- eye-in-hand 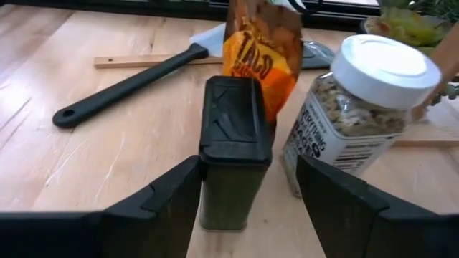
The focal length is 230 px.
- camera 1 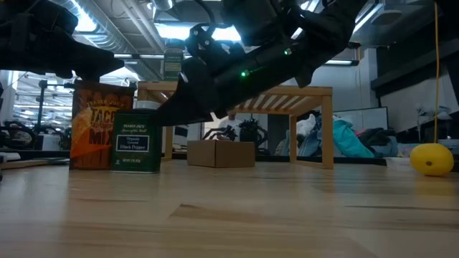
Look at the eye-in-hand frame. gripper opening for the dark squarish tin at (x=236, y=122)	3.0cm
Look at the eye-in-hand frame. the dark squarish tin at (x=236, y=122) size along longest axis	9.5cm
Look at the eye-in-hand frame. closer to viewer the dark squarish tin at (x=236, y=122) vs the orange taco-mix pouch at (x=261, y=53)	the dark squarish tin
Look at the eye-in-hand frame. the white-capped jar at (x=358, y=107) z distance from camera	11.1cm
